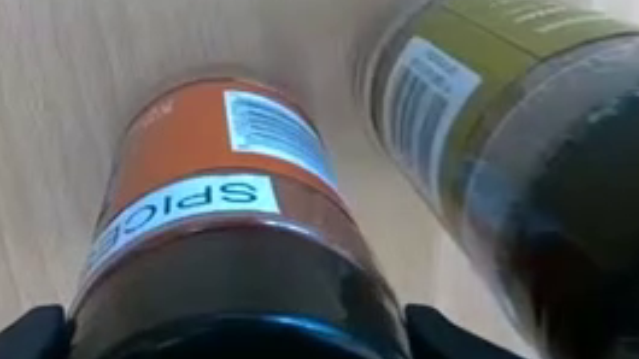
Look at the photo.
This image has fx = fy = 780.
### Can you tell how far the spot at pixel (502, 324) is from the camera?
21.3 cm.

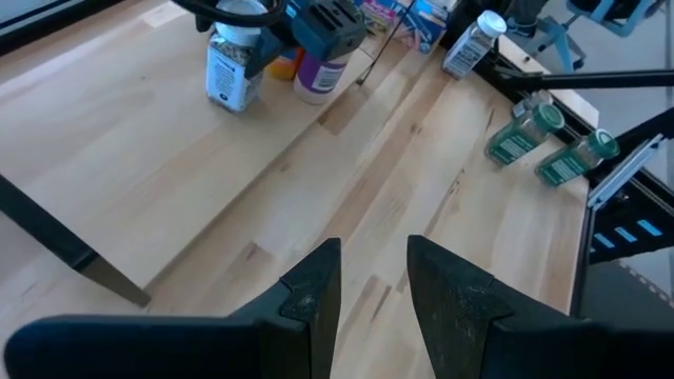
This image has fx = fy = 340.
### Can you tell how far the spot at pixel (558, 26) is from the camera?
249.5 cm.

